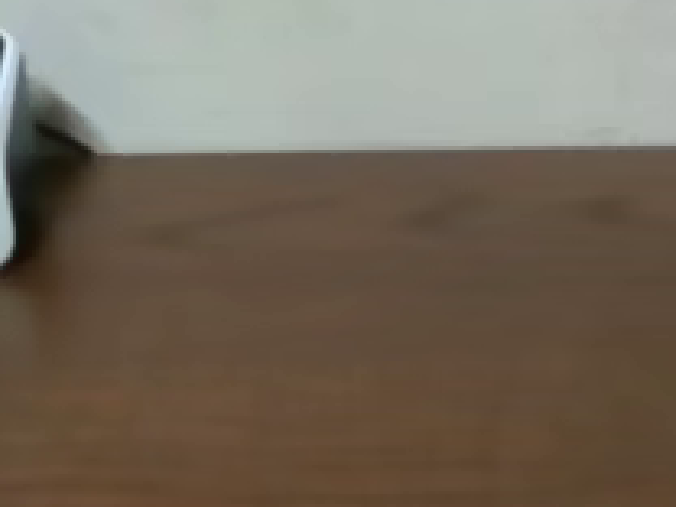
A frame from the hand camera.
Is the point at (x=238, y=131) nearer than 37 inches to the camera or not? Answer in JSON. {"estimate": true}
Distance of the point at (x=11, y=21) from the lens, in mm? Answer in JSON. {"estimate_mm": 584}
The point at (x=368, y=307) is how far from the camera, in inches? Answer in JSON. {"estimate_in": 18.1}
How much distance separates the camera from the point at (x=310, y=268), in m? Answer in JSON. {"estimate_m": 0.491}
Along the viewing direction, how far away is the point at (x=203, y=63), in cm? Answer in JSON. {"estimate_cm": 58.7}
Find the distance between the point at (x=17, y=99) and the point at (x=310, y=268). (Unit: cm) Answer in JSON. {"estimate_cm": 16.6}
